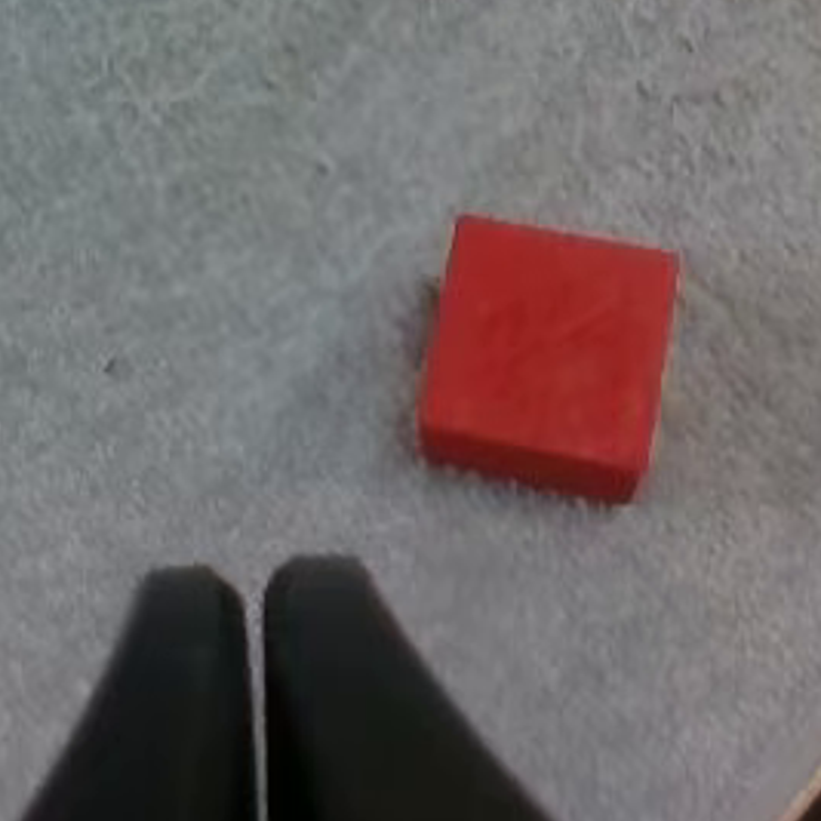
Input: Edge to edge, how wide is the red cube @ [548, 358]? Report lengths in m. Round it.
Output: 0.04 m.
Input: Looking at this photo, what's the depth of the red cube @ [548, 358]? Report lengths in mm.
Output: 324 mm.
